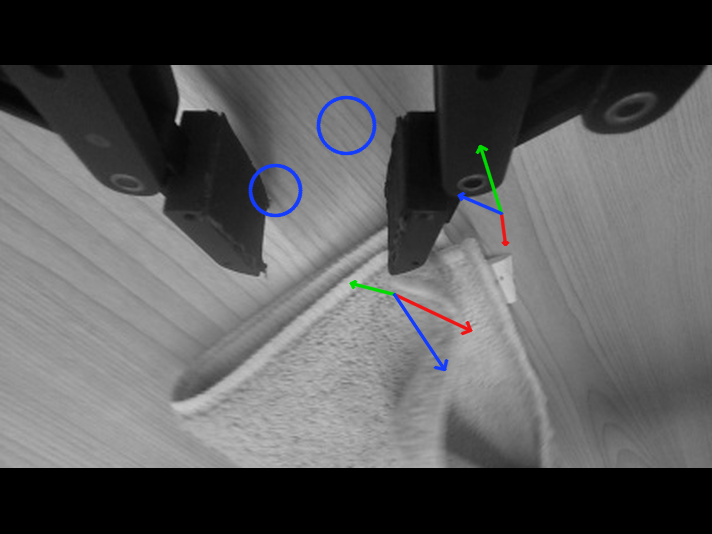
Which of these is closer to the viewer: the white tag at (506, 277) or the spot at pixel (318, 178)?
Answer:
Of the white tag at (506, 277) and the spot at pixel (318, 178), the shallower in depth is the spot at pixel (318, 178).
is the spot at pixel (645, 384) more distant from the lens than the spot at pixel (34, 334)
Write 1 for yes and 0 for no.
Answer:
1
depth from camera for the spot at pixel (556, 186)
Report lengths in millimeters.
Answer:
The distance between the lens and the spot at pixel (556, 186) is 140 mm.
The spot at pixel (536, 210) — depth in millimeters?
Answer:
The camera depth at the spot at pixel (536, 210) is 144 mm.
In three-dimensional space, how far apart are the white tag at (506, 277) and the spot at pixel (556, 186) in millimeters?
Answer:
The white tag at (506, 277) and the spot at pixel (556, 186) sit about 41 mm from each other.
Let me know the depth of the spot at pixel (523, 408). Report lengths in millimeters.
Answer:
The depth of the spot at pixel (523, 408) is 152 mm.
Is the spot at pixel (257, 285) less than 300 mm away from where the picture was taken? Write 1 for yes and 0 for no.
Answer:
1
